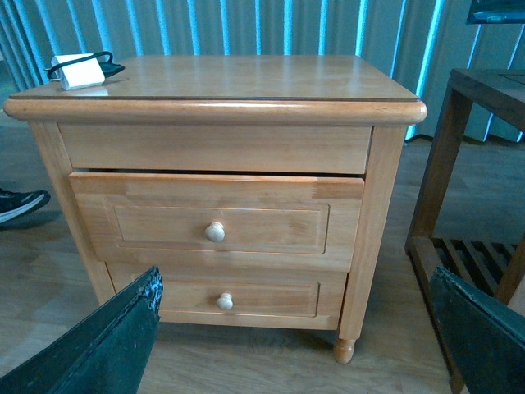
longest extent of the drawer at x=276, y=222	38 cm.
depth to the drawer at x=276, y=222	44 cm.
